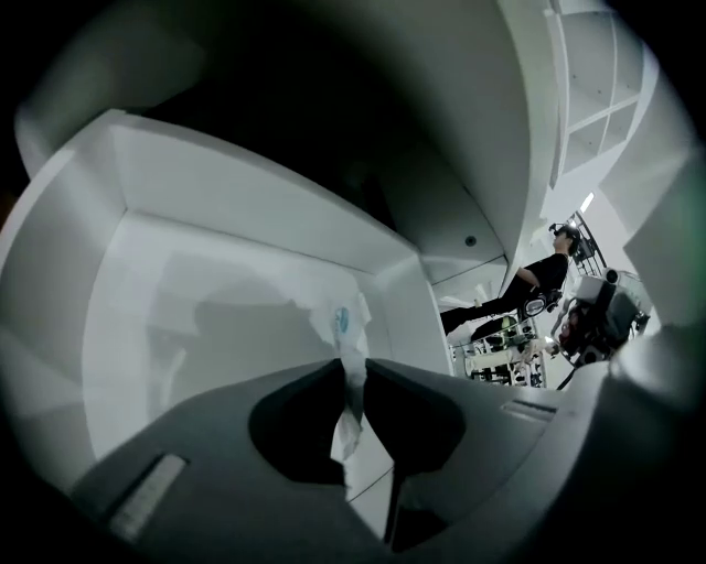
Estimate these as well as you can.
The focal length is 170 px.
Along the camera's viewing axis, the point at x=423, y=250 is 23.6 centimeters out.
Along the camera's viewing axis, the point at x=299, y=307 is 16.4 centimeters out.
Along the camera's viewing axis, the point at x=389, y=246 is 19.6 centimeters out.
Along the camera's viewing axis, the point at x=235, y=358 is 10.8 centimeters out.
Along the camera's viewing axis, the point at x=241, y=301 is 12.6 centimeters out.
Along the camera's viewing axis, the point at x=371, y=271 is 25.6 centimeters out.
